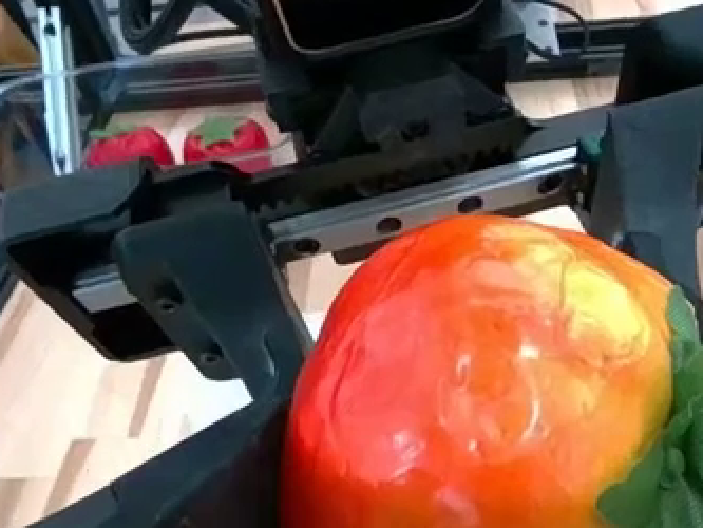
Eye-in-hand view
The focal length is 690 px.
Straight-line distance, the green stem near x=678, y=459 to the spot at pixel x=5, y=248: 13.0 centimetres.
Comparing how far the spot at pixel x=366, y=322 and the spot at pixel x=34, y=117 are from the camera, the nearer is the spot at pixel x=366, y=322.
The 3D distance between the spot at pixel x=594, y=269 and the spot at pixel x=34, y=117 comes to 62.8 centimetres.
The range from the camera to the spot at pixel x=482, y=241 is 9.3 centimetres.
